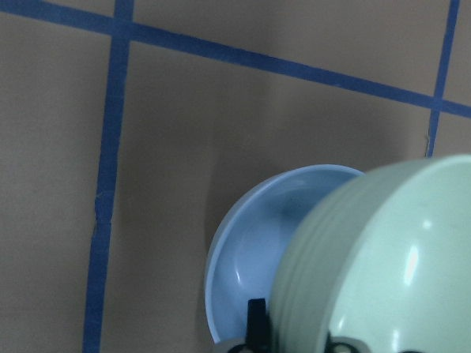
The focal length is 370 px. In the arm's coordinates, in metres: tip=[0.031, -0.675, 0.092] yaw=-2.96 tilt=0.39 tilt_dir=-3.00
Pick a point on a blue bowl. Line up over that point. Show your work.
Blue bowl: at (253, 268)
Going straight down, the gripper lands at: (230, 269)
Error right in the image ≈ 0.019 m
Error up in the image ≈ -0.004 m
Image right, in the arm's axes = (cos(yaw), sin(yaw)) = (cos(-2.96), sin(-2.96)) = (-0.984, -0.181)
Image up, in the arm's axes = (-sin(yaw), cos(yaw)) = (0.181, -0.984)
Move = error right × image right + error up × image up = 0.019 × (-0.984, -0.181) + (-0.004) × (0.181, -0.984) = (-0.019, 0.000) m
New position = tip + move = (0.031, -0.675) + (-0.019, 0.000) = (0.012, -0.675) m
Distance to move = √((-0.019)² + 0.000²) = 0.019 m
Already lined up (within 0.02 m)? 0.019 < 0.02, so yes
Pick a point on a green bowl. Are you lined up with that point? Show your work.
Green bowl: at (395, 268)
Going straight down, the gripper lands at: (230, 269)
Error right in the image ≈ 0.088 m
Error up in the image ≈ 0.002 m
Image right, in the arm's axes = (cos(yaw), sin(yaw)) = (cos(-2.96), sin(-2.96)) = (-0.984, -0.181)
Image up, in the arm's axes = (-sin(yaw), cos(yaw)) = (0.181, -0.984)
Move = error right × image right + error up × image up = 0.088 × (-0.984, -0.181) + 0.002 × (0.181, -0.984) = (-0.086, -0.018) m
New position = tip + move = (0.031, -0.675) + (-0.086, -0.018) = (-0.055, -0.693) m
Distance to move = √((-0.086)² + (-0.018)²) = 0.088 m
Lined up (within 0.02 m)? 0.088 ≥ 0.02, so no
